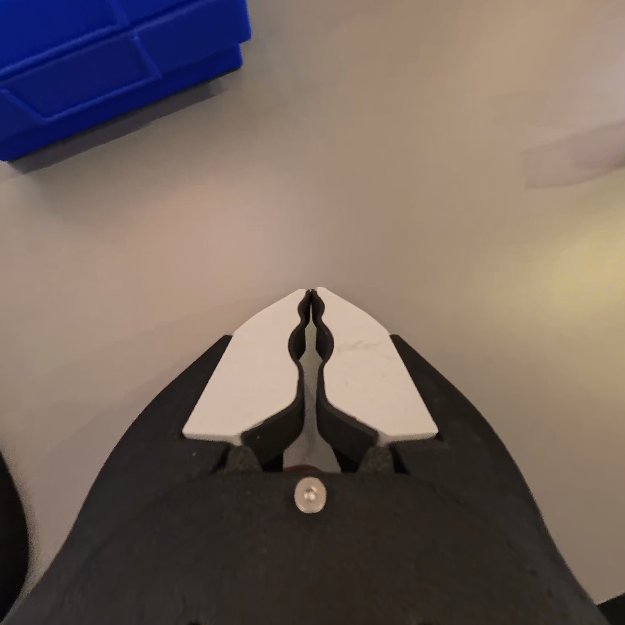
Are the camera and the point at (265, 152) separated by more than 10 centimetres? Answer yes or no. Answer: yes
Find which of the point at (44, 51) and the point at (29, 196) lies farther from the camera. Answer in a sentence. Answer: The point at (29, 196) sits farther back.
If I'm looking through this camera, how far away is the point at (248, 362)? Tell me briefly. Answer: Around 8.3 centimetres.
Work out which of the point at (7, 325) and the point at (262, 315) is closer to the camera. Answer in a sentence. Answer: The point at (262, 315) is closer to the camera.
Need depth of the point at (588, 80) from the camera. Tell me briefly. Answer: 17.9 centimetres from the camera.
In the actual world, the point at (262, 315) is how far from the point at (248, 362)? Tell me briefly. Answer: Best guess: 2.6 centimetres.
